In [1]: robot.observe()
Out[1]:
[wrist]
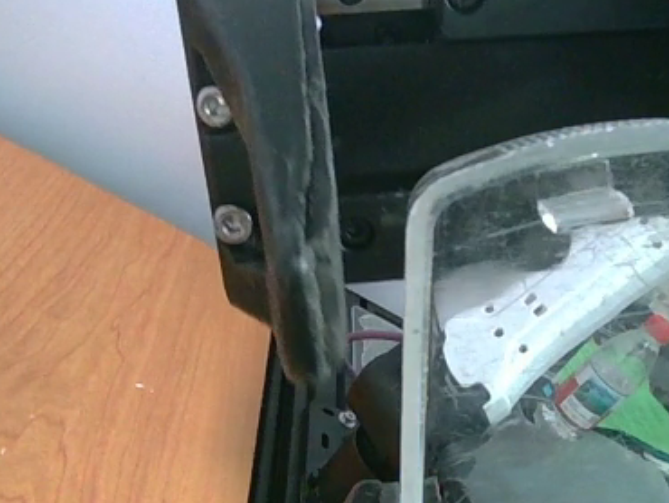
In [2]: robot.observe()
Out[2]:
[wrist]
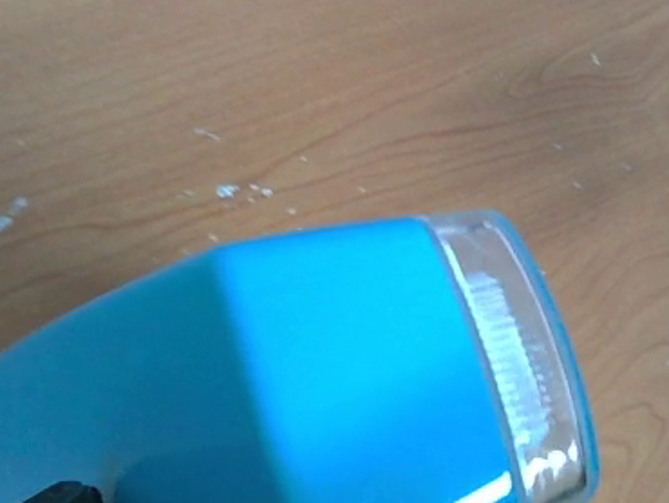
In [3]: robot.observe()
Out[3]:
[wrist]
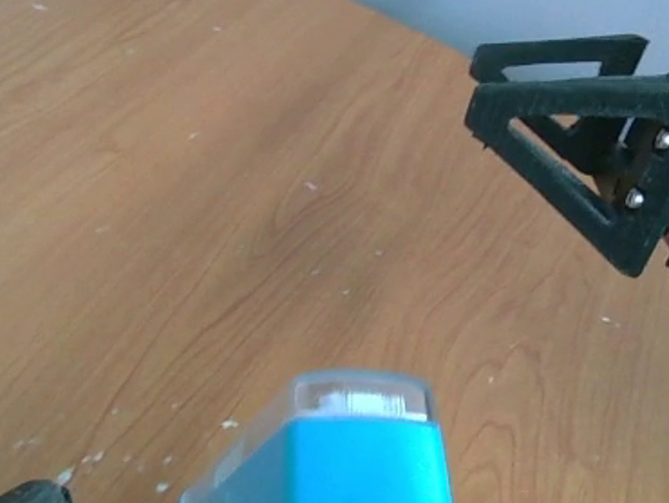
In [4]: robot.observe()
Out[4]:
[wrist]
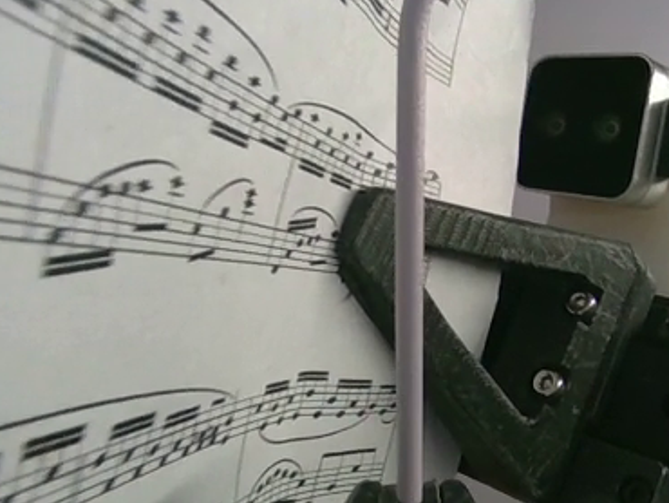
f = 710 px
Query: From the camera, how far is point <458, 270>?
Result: 146 mm
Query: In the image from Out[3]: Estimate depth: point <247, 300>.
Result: 421 mm
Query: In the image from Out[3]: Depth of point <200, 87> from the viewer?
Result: 534 mm
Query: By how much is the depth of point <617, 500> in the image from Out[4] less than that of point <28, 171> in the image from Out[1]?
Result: 487 mm
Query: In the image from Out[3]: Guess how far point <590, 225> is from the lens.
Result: 230 mm
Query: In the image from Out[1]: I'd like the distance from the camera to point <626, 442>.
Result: 103 mm
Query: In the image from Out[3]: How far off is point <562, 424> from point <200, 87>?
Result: 347 mm
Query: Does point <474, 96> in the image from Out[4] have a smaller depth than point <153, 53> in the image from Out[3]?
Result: yes
